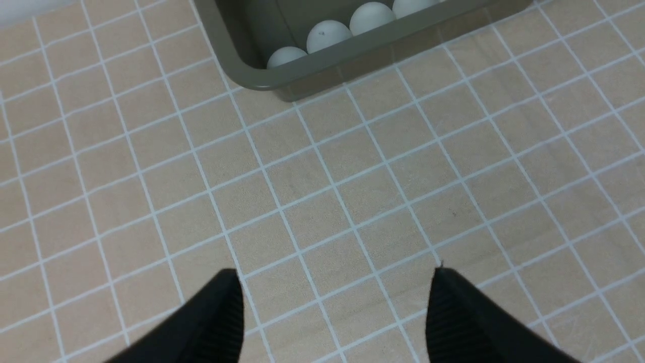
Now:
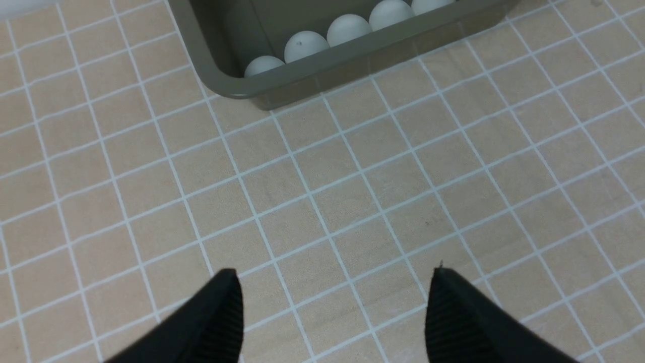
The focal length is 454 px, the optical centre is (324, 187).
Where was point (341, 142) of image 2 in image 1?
[365, 133]
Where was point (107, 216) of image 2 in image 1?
[134, 209]
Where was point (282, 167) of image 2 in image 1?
[306, 158]
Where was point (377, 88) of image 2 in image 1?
[401, 77]
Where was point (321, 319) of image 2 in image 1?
[347, 311]
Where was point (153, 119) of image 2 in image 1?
[177, 112]
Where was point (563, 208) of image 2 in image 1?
[596, 197]
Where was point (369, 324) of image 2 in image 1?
[395, 317]
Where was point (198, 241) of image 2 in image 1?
[224, 233]
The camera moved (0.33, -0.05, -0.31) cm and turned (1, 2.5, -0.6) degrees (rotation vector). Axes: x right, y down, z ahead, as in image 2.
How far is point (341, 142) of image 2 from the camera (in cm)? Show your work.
Match in image 1: (365, 133)
Lens distortion: small
Corrected for the turn = (365, 133) rotated by (-1, -2.5, 0.6) degrees = (346, 141)
Shift in x = 346 - 341 = 5 px, too small to triangulate
Depth by eye: about 38.8 cm
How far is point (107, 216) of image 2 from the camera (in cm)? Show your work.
Match in image 1: (134, 209)
Lens distortion: small
Corrected for the turn = (134, 209) rotated by (-1, -2.5, 0.6) degrees = (110, 215)
Shift in x = 110 - 107 = 3 px, too small to triangulate
Depth by eye: about 36.7 cm
